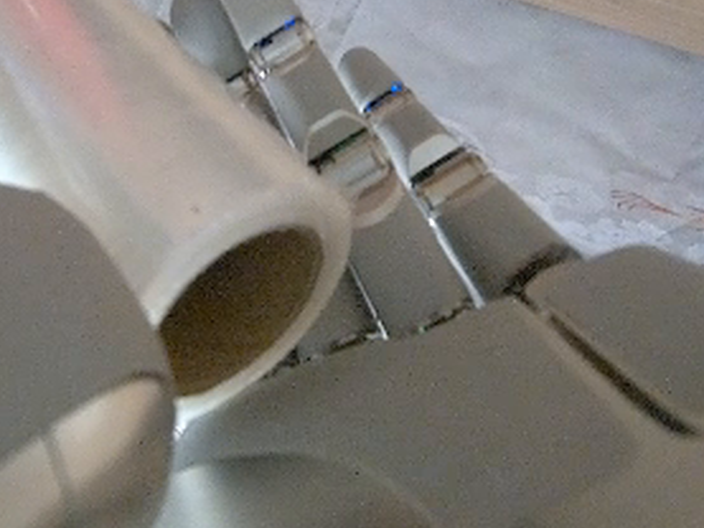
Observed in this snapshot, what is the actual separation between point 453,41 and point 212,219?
0.556 metres

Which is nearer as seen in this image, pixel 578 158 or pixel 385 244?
pixel 385 244

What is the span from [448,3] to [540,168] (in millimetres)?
177

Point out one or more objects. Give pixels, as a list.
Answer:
- cling film roll [110,69]

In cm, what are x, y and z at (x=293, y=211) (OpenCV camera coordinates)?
(-0.8, -0.7, 7.6)

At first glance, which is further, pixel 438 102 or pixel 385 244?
pixel 438 102

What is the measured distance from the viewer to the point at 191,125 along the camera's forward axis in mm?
79

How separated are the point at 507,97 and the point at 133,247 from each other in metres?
0.554

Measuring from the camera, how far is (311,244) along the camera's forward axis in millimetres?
83

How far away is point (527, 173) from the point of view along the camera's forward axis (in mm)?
577

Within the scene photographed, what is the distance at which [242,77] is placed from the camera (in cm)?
12.4

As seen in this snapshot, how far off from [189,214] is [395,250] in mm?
45

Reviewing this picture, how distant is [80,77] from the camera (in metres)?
0.083

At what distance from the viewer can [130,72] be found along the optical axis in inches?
3.32

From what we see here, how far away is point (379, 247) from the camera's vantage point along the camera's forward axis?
106 millimetres

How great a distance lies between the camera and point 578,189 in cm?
57.4

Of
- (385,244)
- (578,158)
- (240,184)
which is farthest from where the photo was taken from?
(578,158)

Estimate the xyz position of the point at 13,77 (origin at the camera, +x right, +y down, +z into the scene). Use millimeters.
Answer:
(-55, -28, 84)
